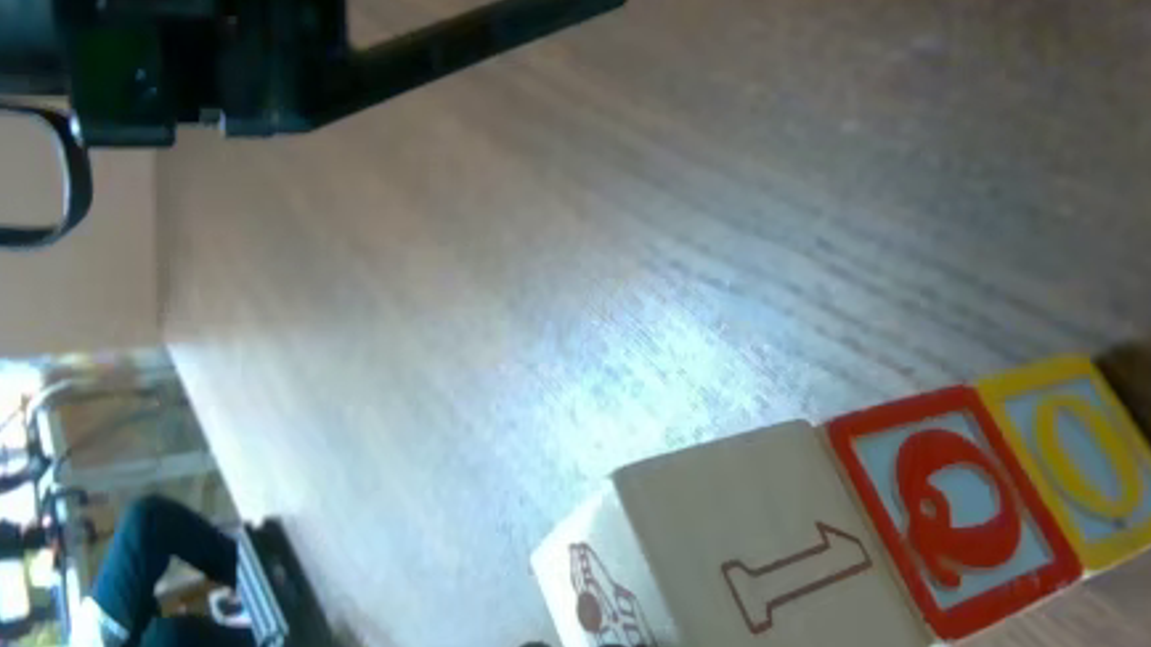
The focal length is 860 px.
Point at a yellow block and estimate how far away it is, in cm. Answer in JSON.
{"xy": [1067, 425], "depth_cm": 12.7}
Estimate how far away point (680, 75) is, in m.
0.205
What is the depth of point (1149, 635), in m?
0.134
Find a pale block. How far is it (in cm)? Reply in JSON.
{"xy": [714, 563], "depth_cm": 9.8}
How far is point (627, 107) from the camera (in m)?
0.221
